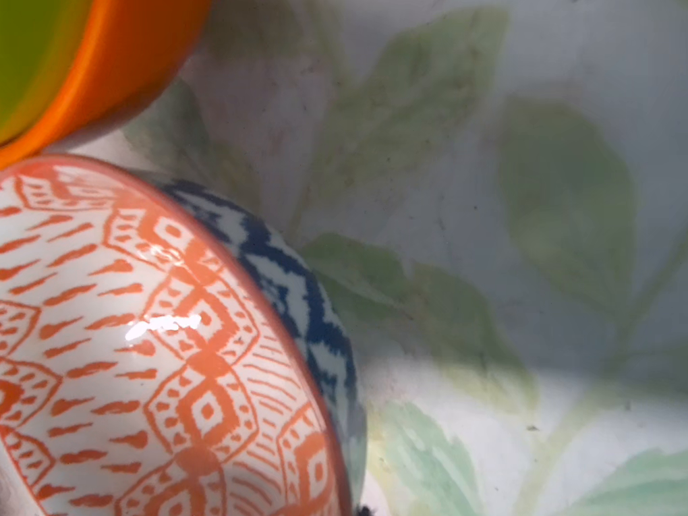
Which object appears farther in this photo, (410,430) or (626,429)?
(410,430)

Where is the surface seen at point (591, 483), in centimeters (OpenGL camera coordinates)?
(6.4, -5.5, -12.2)

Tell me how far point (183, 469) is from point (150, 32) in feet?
0.374

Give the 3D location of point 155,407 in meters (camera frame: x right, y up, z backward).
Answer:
(-0.060, -0.044, -0.138)

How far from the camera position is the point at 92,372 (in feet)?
0.436

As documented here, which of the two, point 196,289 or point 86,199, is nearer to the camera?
point 86,199

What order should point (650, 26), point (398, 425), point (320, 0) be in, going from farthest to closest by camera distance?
point (398, 425)
point (320, 0)
point (650, 26)

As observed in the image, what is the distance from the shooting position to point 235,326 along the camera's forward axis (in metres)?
0.137

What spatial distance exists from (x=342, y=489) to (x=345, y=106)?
0.289 feet

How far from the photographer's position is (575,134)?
106mm

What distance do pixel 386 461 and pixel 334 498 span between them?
0.070m

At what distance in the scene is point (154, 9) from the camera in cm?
8.0

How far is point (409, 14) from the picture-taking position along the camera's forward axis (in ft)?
0.369

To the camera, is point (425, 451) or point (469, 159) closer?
point (469, 159)

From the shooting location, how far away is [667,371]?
110 millimetres

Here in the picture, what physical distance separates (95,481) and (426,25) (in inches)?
5.89

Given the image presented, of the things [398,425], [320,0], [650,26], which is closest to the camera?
[650,26]

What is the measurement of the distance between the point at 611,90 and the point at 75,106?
0.106 metres

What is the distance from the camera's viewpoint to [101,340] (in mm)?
133

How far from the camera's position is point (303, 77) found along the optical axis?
126 millimetres

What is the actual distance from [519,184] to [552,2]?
36mm

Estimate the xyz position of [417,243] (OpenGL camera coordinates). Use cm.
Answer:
(1.9, 0.3, -12.5)

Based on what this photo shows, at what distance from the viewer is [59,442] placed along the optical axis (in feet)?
0.422
